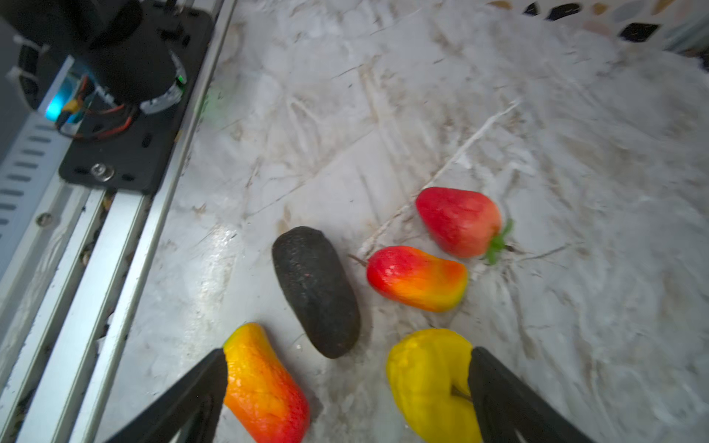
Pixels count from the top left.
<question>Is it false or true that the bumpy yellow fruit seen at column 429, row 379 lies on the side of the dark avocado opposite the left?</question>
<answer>True.</answer>
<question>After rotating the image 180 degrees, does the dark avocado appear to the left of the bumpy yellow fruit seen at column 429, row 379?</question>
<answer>No.</answer>
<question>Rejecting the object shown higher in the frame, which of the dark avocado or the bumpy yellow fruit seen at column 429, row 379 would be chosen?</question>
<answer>The bumpy yellow fruit.</answer>
